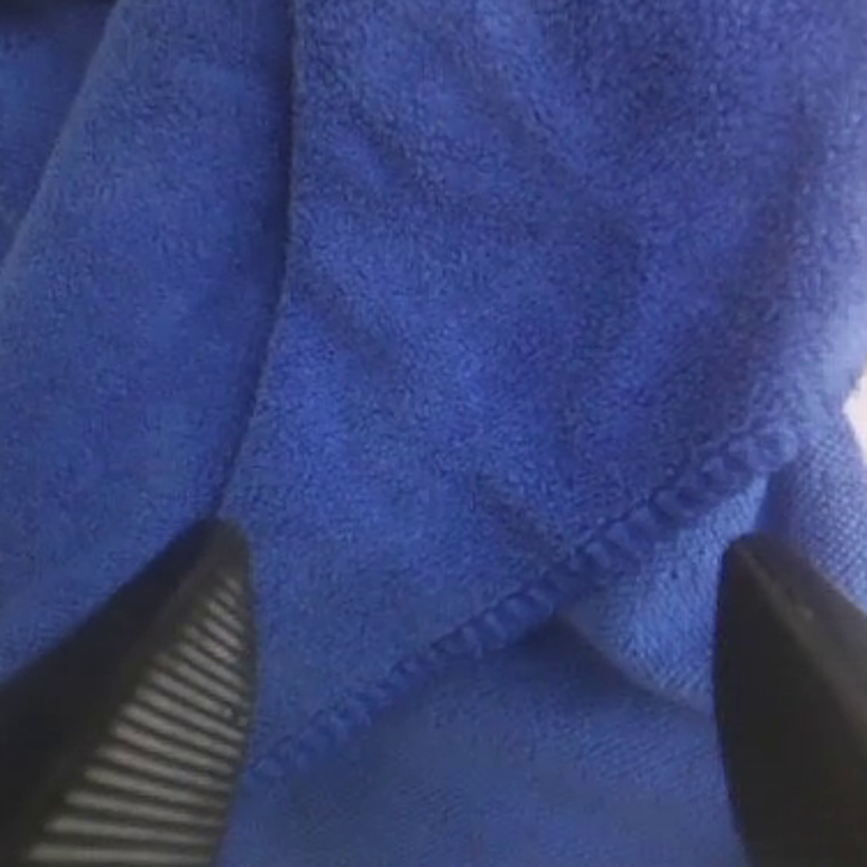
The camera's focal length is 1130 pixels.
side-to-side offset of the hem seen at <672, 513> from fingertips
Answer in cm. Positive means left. -2.7
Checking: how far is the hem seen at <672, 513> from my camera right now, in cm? 15.4
